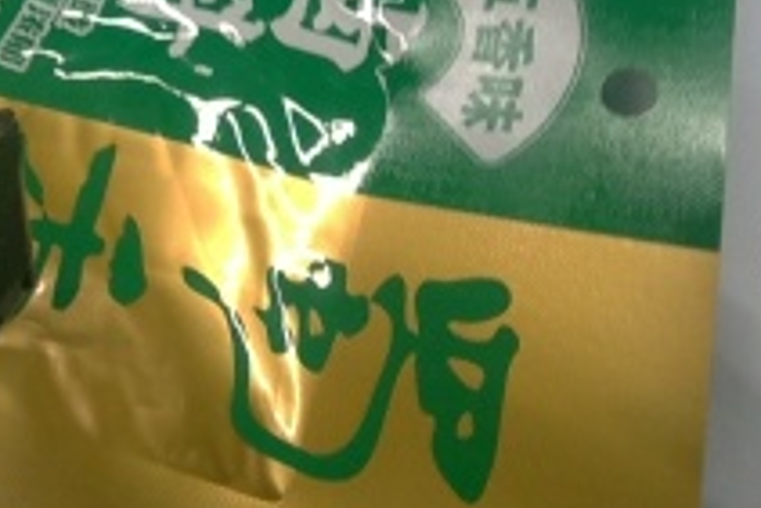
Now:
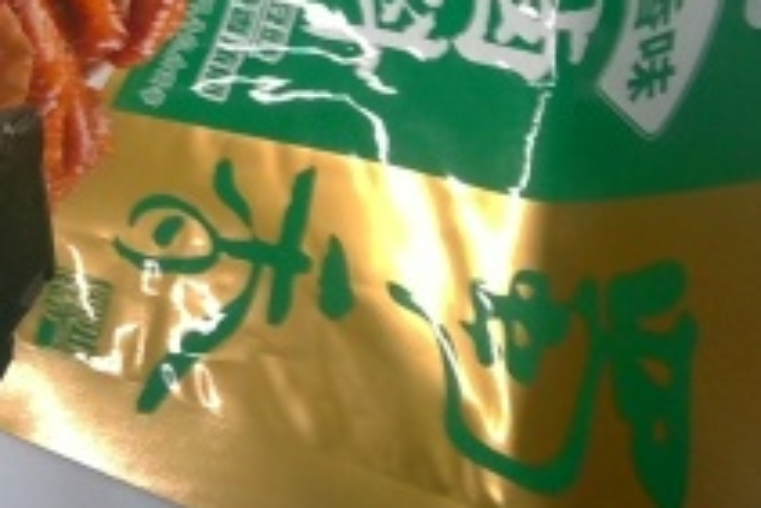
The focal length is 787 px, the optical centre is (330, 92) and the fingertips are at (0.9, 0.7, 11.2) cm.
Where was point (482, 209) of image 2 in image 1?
[285, 195]
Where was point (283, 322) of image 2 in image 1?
[69, 306]
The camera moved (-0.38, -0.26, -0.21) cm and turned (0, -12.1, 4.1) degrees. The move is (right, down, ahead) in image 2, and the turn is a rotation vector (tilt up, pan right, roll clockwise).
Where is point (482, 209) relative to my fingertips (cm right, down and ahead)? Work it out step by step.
Match in image 1: (285, 195)
Lens distortion: small
Without the rotation = (285, 195) rotated by (0, 12.1, -4.1) degrees = (460, 193)
Disparity in x = 460 - 482 = -22 px
Pixels from centre = 460 - 330 = 130 px
Depth = (focal length * move right - pixels from centre * move ahead) / disparity = (787 * (-0.38) - 130 * (-0.21)) / (-22) = (-299.06 - (-27.3)) / (-22) = -271.76 / (-22) = 12.4 cm
Right of the camera = (x - centre x) * depth / focal length = (482 - 330) * 12.4 / 787 = 2.4 cm
Down from the camera = (y - centre y) * depth / focal length = (209 - 92) * 12.4 / 787 = 1.8 cm
From the fingertips = (right, down, depth) - fingertips = (2.4, 1.8, 12.4) - (0.9, 0.7, 11.2) = (1.5, 1.1, 1.2) cm
Between the fingers? maybe
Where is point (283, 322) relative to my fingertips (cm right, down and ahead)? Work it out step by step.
Match in image 1: (69, 306)
Lens distortion: small
Without the rotation = (69, 306) rotated by (0, 12.1, -4.1) degrees = (259, 308)
Disparity in x = 259 - 283 = -24 px
Pixels from centre = 259 - 330 = -71 px
Depth = (focal length * move right - pixels from centre * move ahead) / disparity = (787 * (-0.38) - (-71) * (-0.21)) / (-24) = (-299.06 - 14.91) / (-24) = -313.97 / (-24) = 13.1 cm
Right of the camera = (x - centre x) * depth / focal length = (283 - 330) * 13.1 / 787 = -0.8 cm
Down from the camera = (y - centre y) * depth / focal length = (322 - 92) * 13.1 / 787 = 3.8 cm
From the fingertips = (right, down, depth) - fingertips = (-0.8, 3.8, 13.1) - (0.9, 0.7, 11.2) = (-1.7, 3.1, 1.9) cm
Between the fingers? no
